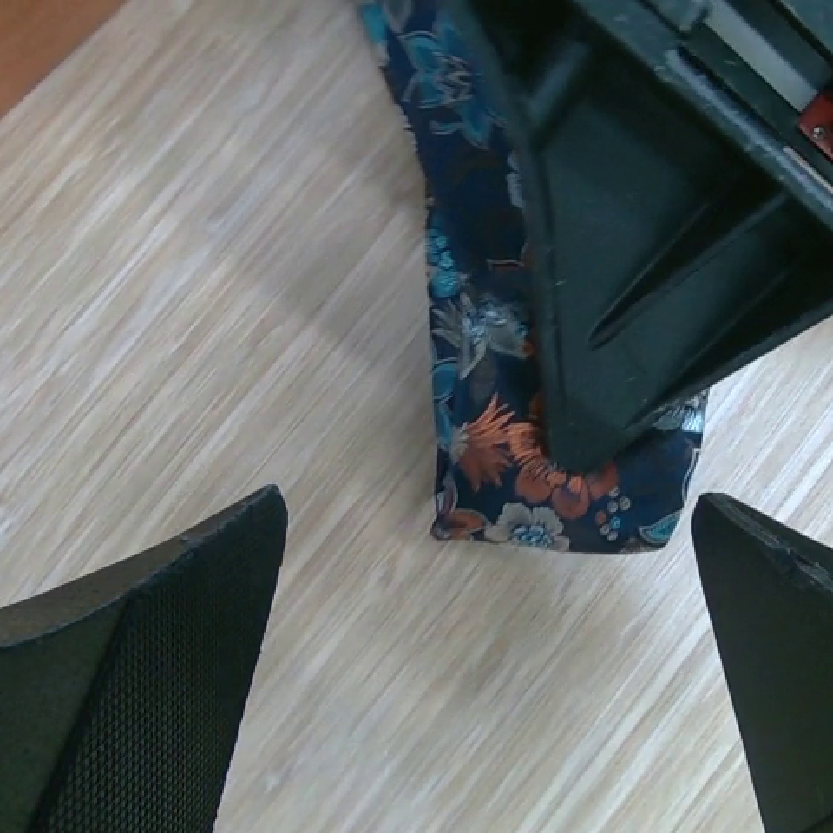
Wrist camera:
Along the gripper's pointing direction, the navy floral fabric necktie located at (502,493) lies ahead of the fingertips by 1 cm.
